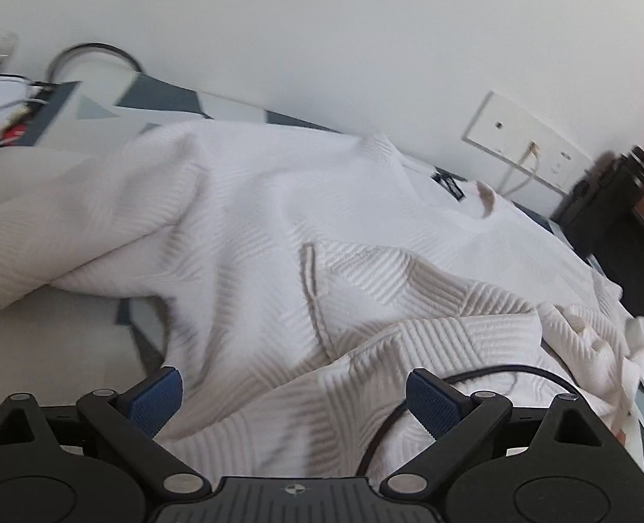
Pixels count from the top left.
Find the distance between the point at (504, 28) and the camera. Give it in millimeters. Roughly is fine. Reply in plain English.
I'd say 415 millimetres.
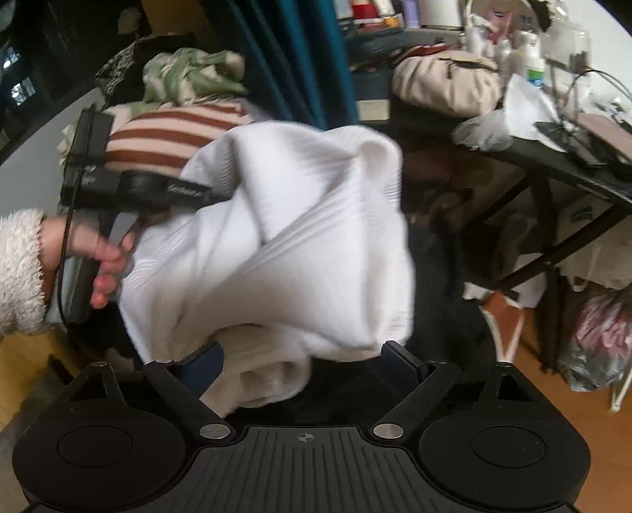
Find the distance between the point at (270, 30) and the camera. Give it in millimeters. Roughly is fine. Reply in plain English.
I'd say 318 millimetres.
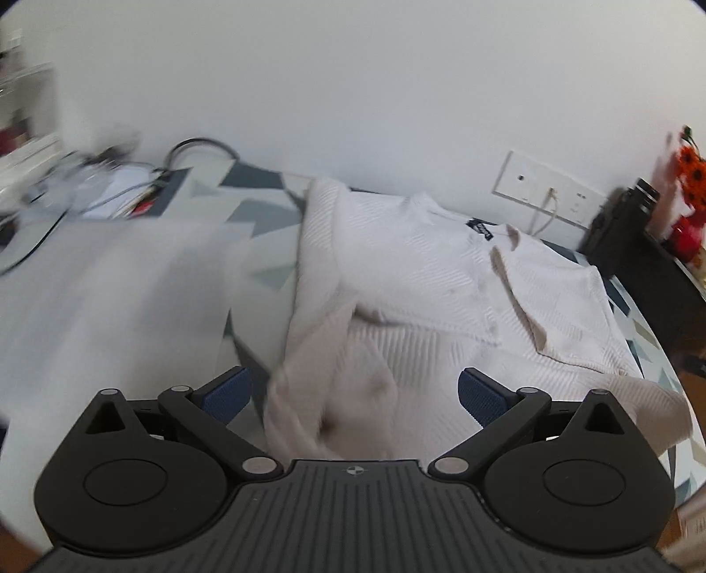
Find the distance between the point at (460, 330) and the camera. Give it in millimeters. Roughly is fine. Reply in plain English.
I'd say 330 millimetres.
